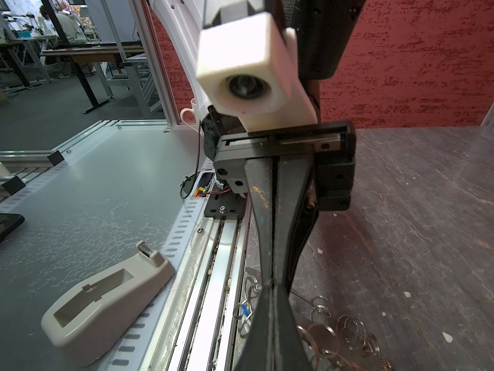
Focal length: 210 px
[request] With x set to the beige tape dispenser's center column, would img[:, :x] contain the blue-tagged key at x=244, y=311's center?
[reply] no
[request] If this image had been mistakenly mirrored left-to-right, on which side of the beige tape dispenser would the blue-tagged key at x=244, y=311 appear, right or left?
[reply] left
